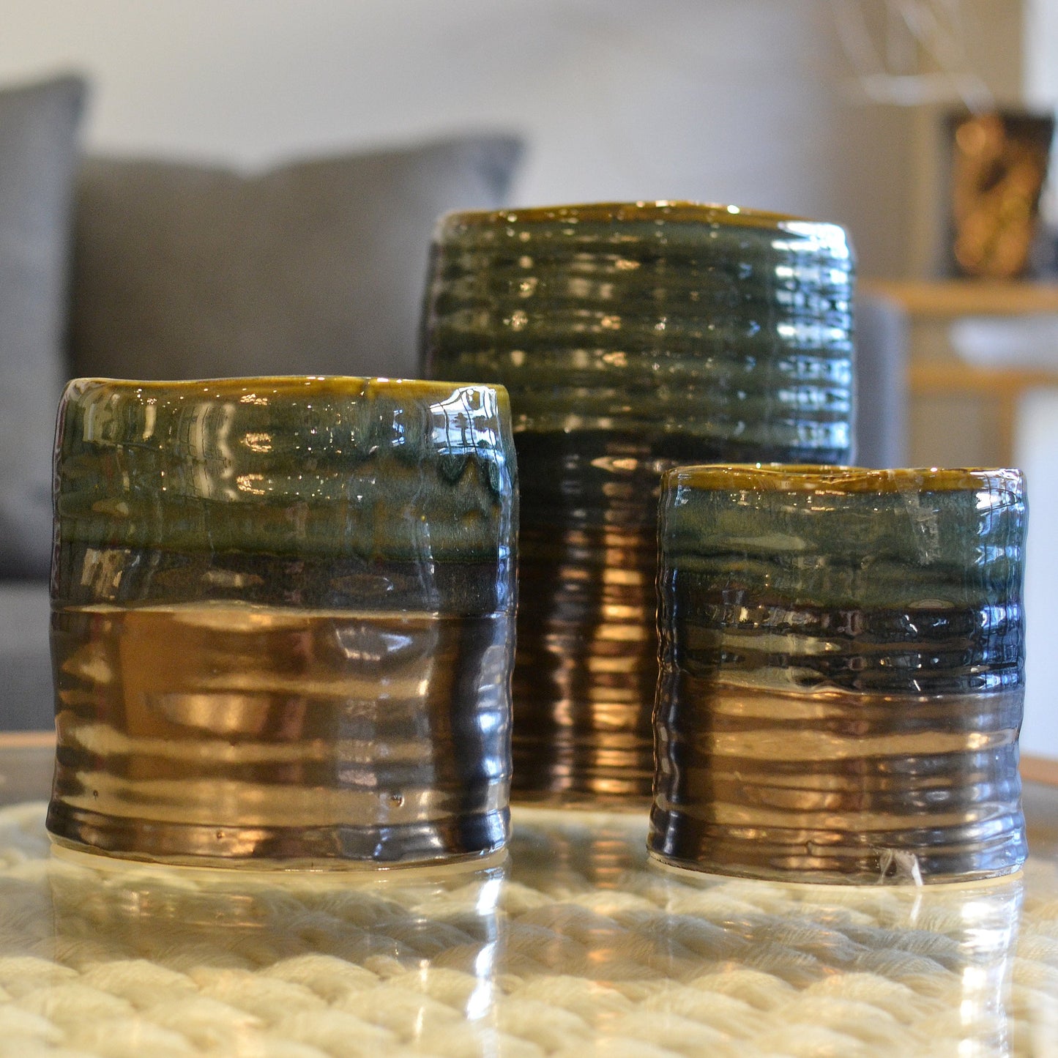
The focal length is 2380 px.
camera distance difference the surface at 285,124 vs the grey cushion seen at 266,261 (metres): 0.67
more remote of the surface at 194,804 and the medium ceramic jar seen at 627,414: medium ceramic jar seen at 627,414
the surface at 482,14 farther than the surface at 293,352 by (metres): 0.80
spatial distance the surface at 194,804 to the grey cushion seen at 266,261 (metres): 1.33
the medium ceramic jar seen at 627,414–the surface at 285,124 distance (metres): 1.89
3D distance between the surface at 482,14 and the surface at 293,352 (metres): 0.93
